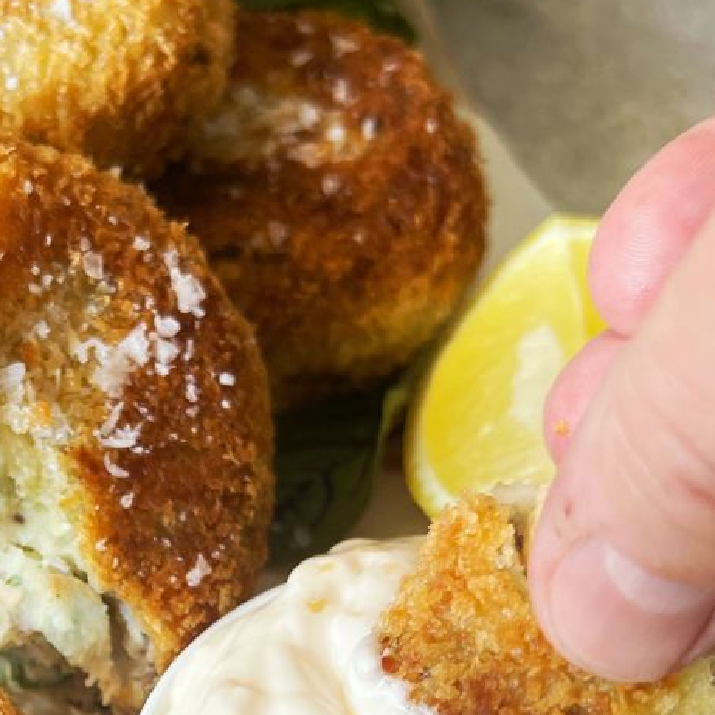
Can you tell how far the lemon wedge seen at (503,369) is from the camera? About 25.9cm from the camera.
